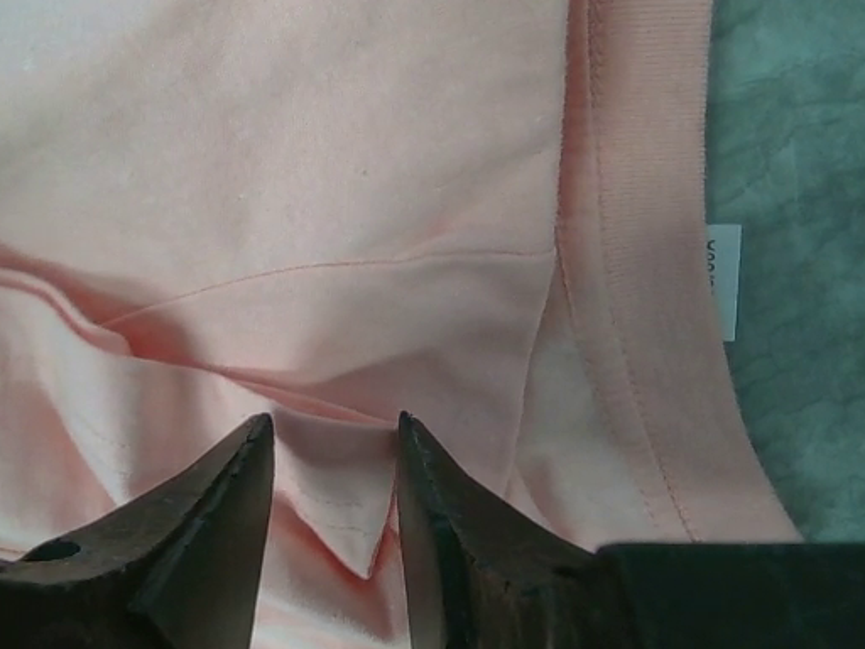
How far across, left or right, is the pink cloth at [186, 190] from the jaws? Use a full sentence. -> The lateral move that lines the hand up with the pink cloth is 1.2 in to the left.
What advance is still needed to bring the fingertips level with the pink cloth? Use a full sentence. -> In the pointing direction, the distance still to close between the jaws and the pink cloth is 1.3 in.
